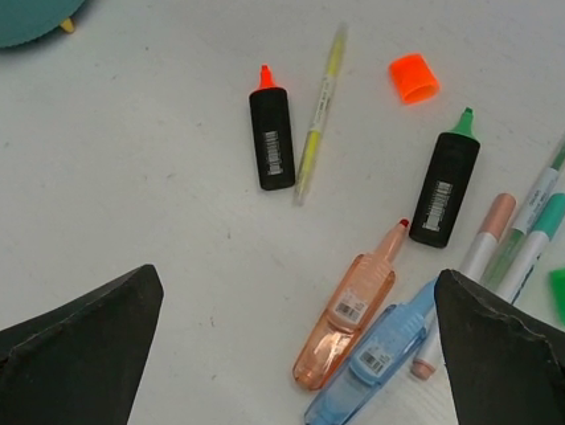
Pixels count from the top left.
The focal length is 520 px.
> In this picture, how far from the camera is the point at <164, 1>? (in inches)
I'd estimate 17.8 in.
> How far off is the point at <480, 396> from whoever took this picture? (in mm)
109 mm or so.
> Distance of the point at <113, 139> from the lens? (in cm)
Estimated at 39.8 cm.
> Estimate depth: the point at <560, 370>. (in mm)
It's 77 mm away.
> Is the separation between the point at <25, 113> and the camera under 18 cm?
no
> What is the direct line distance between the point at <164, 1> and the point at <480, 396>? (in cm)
Best guess: 43.2 cm.
